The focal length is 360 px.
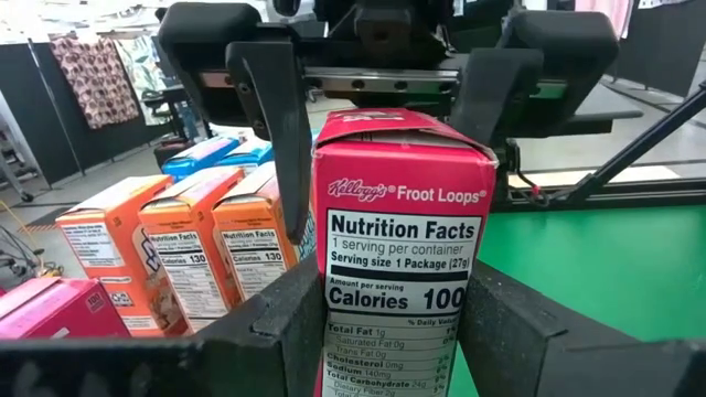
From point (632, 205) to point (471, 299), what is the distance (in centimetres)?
70.8

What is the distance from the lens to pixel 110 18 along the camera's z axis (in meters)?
4.88

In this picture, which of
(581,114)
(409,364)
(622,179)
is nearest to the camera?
(409,364)

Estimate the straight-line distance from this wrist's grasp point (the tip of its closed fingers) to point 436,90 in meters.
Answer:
0.09

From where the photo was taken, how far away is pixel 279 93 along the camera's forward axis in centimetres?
14.3

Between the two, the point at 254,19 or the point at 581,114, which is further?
the point at 581,114

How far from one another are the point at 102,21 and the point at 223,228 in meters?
6.22

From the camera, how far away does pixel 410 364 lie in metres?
0.09

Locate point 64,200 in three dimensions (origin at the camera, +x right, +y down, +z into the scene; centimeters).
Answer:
(-327.7, -2.0, 397.3)

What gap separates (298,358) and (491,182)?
0.182 feet

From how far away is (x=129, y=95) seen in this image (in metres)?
5.31

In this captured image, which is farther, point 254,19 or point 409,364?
point 254,19

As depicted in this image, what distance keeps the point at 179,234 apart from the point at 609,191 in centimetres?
72.4

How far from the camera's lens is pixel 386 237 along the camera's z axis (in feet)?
0.27

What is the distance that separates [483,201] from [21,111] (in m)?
5.87

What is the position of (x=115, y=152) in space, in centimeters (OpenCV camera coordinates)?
(-353.0, -72.2, 519.4)

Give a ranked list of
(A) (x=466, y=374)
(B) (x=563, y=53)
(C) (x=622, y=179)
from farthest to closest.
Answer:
1. (C) (x=622, y=179)
2. (A) (x=466, y=374)
3. (B) (x=563, y=53)

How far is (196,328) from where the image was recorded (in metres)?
0.27

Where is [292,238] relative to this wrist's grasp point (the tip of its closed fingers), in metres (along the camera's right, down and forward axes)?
(-0.033, -0.006, 0.021)

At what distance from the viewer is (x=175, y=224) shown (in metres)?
0.23

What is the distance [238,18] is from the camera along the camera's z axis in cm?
14.7

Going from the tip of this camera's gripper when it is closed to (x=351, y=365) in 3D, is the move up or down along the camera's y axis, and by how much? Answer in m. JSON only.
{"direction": "down", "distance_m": 0.024}

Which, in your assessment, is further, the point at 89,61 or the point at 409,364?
the point at 89,61

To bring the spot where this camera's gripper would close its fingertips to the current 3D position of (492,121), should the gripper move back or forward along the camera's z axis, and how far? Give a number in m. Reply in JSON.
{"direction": "forward", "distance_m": 0.029}

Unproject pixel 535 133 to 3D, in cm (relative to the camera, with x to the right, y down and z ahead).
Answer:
(9.4, -3.6, 18.6)

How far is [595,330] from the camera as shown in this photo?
60 millimetres

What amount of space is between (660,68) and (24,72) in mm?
7653
